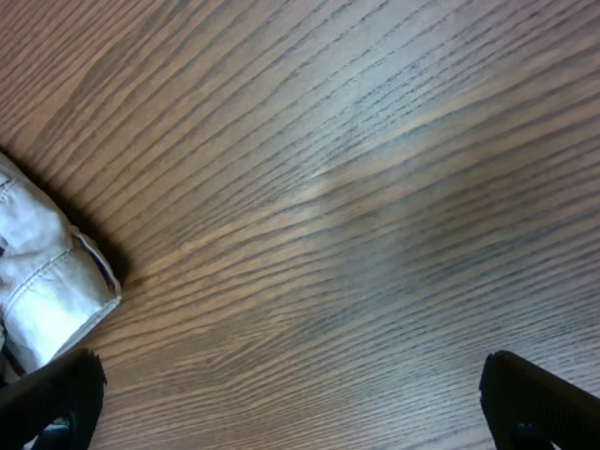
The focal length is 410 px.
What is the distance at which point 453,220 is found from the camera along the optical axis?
202mm

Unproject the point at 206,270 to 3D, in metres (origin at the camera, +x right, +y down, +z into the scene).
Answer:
(-0.058, 0.028, 0.249)

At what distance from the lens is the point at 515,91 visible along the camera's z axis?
0.18 m

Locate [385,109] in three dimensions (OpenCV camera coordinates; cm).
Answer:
(4.1, -5.6, 19.7)

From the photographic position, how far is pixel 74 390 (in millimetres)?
83

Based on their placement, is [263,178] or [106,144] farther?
[106,144]

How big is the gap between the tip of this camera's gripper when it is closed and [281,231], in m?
0.14

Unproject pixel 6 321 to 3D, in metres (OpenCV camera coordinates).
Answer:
(-0.168, 0.056, 0.227)

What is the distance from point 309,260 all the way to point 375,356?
67 mm

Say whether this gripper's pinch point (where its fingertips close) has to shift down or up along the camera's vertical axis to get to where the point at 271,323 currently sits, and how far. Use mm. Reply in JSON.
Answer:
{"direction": "down", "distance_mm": 25}

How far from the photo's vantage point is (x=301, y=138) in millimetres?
212

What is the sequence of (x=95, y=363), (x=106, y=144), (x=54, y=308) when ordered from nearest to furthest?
1. (x=95, y=363)
2. (x=54, y=308)
3. (x=106, y=144)

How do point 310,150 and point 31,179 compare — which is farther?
point 31,179

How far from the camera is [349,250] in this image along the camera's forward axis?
0.22 metres

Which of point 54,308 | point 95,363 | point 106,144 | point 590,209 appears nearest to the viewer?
point 95,363

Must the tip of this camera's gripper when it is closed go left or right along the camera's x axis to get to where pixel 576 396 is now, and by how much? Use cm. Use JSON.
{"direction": "right", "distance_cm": 4.9}

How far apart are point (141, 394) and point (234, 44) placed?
0.807ft

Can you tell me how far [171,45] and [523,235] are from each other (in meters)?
0.21

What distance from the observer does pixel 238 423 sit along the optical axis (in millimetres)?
273

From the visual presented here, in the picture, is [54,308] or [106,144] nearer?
[54,308]

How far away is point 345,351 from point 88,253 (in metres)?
0.17

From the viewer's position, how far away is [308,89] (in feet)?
0.67

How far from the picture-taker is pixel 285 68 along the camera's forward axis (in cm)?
20.5

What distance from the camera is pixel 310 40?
0.652 feet

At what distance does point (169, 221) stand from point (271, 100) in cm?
9.8

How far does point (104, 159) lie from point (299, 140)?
0.13 m

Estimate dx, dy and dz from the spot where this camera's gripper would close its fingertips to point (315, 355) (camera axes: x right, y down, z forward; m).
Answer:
(0.011, 0.044, 0.148)
